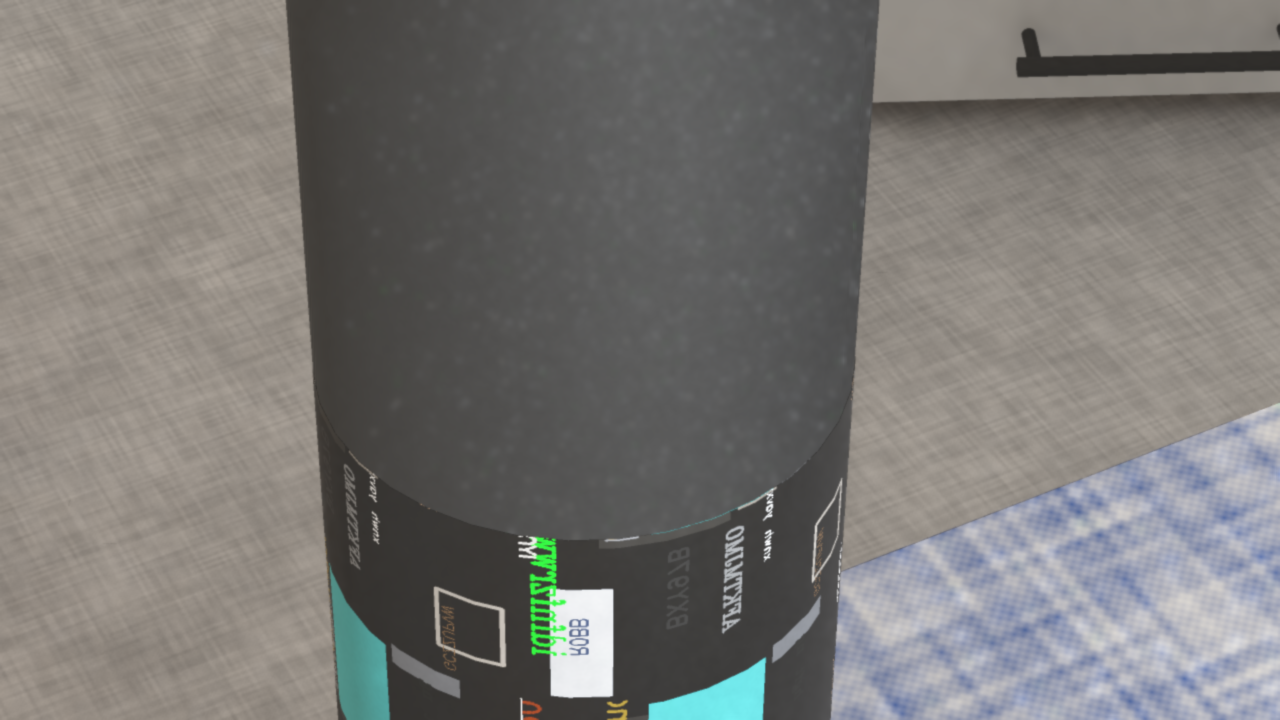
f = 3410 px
The surface at column 708, row 326 and the surface at column 987, row 572: which one is nearer to the camera?
A. the surface at column 708, row 326
B. the surface at column 987, row 572
-> A
Which is farther out, the surface at column 1125, row 338 or the surface at column 586, row 209?
A. the surface at column 1125, row 338
B. the surface at column 586, row 209
-> A
Give me the depth of the surface at column 286, row 140.
A. 16 inches
B. 35 inches
C. 75 inches
D. 160 inches
-> C
Out of the surface at column 525, row 647 and the surface at column 173, row 208, which is closer in?
A. the surface at column 173, row 208
B. the surface at column 525, row 647
-> B
